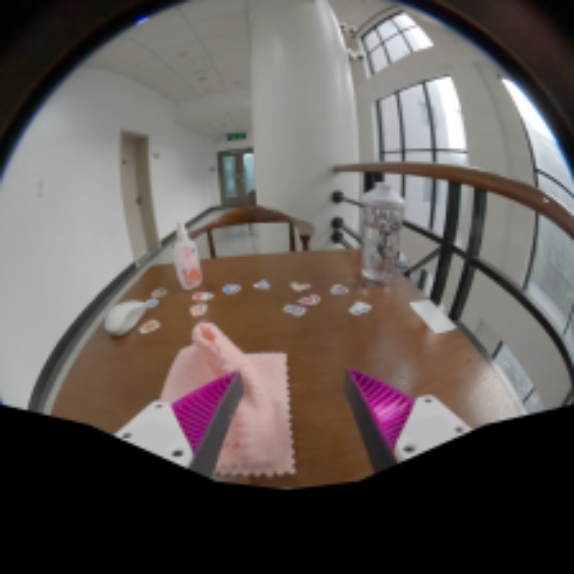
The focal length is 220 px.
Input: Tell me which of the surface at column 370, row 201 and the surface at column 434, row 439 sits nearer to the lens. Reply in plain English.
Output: The surface at column 434, row 439 is closest.
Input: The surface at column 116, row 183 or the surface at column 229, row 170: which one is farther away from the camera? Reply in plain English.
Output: The surface at column 229, row 170 is deeper.
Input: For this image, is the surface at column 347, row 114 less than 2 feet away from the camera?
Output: Nope.
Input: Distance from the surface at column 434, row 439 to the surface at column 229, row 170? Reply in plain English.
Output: Roughly 25.4 feet.
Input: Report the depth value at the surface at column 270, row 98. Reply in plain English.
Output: Depth: 3.9 feet.
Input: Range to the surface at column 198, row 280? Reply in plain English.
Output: It's roughly 1.6 feet from the lens.
